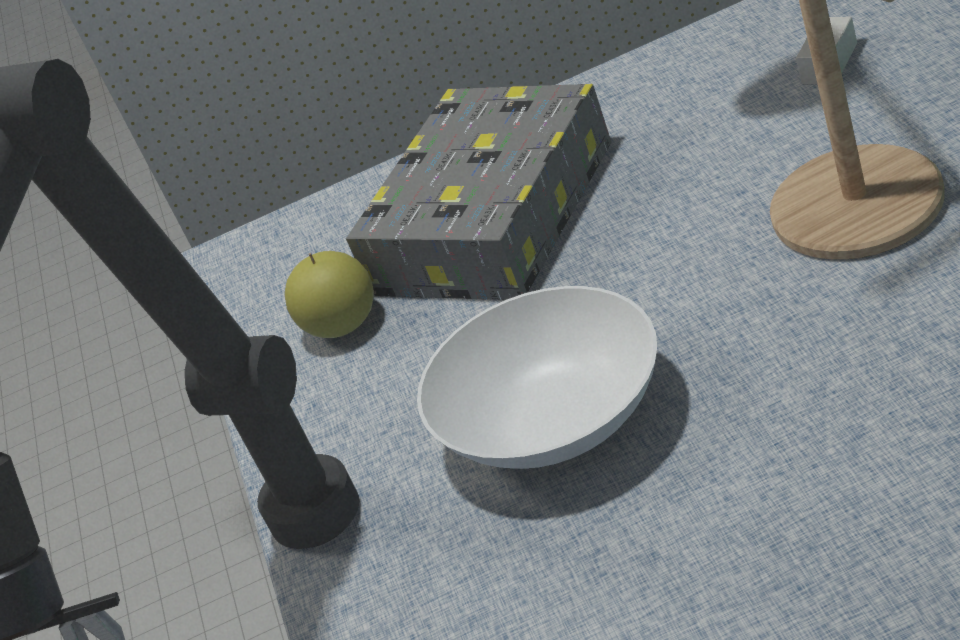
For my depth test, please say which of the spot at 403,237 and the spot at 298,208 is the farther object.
spot at 298,208

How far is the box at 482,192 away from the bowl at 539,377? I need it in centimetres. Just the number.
19

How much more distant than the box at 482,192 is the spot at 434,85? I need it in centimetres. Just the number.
49

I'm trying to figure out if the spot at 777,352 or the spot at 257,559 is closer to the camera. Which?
spot at 777,352

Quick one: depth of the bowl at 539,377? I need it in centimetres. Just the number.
131

